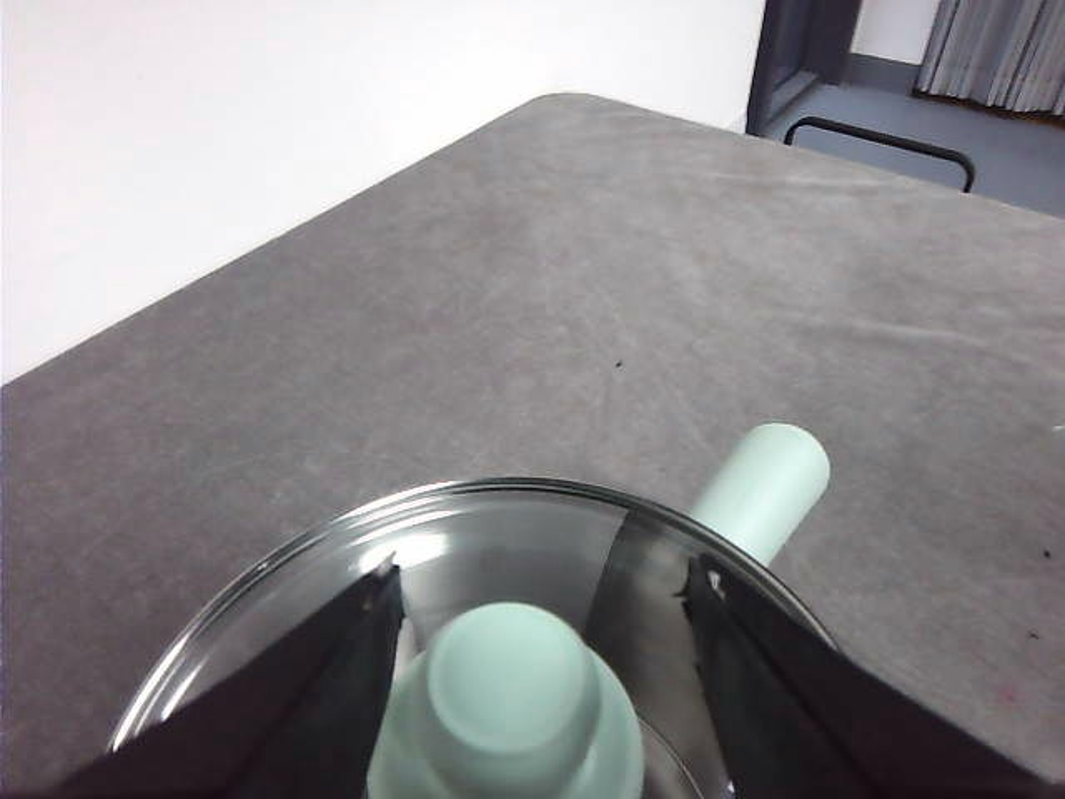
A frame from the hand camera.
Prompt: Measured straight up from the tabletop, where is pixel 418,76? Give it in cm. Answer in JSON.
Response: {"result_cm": 6.8}

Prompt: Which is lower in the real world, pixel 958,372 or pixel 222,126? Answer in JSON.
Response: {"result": "pixel 958,372"}

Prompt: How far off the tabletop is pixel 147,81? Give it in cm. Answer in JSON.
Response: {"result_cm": 13.0}

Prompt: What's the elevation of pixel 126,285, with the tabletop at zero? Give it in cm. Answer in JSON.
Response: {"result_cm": 1.8}

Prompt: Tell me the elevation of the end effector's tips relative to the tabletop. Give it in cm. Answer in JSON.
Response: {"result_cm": 19.6}

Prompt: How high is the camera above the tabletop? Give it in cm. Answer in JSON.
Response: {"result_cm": 30.2}

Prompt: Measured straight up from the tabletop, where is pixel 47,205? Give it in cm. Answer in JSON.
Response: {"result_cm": 8.4}

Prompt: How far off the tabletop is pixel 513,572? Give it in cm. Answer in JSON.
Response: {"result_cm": 12.5}

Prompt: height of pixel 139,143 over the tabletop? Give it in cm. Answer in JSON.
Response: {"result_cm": 9.8}

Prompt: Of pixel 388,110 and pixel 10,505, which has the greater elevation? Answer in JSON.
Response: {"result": "pixel 388,110"}

